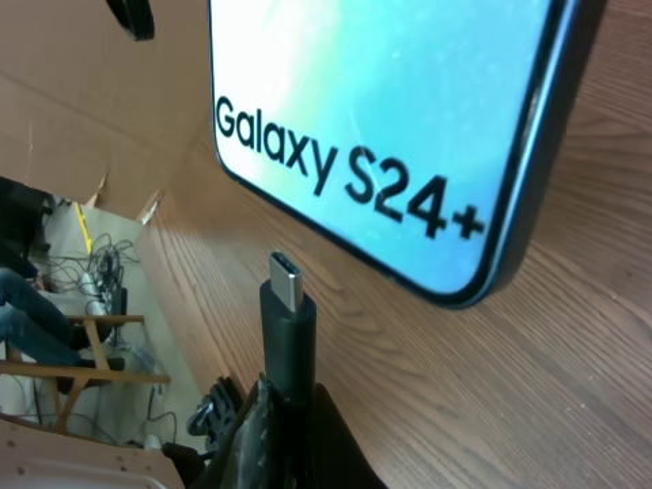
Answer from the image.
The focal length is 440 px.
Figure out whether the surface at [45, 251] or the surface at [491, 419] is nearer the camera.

The surface at [491, 419]

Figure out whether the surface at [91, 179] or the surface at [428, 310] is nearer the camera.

The surface at [428, 310]

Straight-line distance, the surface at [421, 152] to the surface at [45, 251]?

381.5 centimeters

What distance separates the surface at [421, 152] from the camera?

5.9 centimeters

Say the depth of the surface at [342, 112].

6.9 centimeters

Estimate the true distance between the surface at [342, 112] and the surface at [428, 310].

40.4 centimeters

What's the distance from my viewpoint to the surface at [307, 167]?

7.8 centimeters

